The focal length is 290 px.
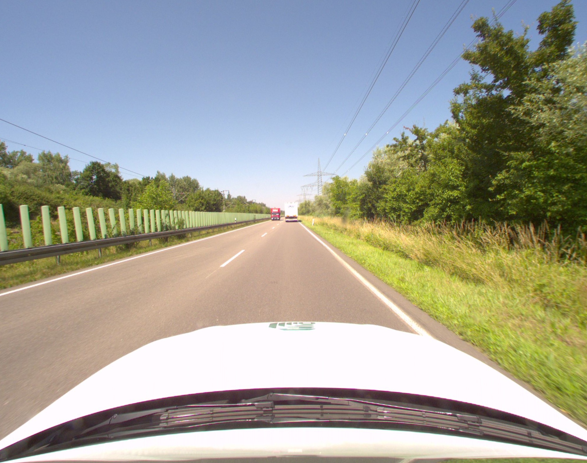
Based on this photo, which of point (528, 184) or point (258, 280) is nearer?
point (258, 280)

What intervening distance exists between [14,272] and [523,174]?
14745 mm

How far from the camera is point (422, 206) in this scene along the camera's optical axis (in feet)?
51.3

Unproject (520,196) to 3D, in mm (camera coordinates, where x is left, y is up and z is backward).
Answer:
(-6454, 1018, -8228)

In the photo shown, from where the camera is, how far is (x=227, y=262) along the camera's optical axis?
9.33 m

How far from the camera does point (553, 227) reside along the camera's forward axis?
864 centimetres

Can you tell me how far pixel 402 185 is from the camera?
1726cm

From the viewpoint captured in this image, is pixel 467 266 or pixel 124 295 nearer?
pixel 124 295

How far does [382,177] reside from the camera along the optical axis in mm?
22031

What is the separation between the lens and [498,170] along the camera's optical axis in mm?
10126

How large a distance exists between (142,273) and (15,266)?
3.54m

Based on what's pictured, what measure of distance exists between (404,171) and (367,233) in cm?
475

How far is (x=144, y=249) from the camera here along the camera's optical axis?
504 inches

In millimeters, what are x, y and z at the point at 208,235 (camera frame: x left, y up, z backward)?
(6763, -278, -22706)

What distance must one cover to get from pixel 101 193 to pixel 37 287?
68.2 metres

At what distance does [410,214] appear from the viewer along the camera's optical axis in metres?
16.3

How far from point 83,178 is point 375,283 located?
69343 millimetres

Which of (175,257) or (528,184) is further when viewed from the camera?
(175,257)

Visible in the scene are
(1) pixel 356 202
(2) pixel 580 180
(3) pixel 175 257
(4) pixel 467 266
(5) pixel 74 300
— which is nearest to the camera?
(5) pixel 74 300

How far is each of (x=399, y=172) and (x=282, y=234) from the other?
9.80 m

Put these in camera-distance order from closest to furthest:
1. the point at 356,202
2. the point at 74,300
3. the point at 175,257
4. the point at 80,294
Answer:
the point at 74,300 → the point at 80,294 → the point at 175,257 → the point at 356,202

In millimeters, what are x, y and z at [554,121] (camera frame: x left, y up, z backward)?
(-6149, 2582, -6725)

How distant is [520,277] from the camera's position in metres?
5.62
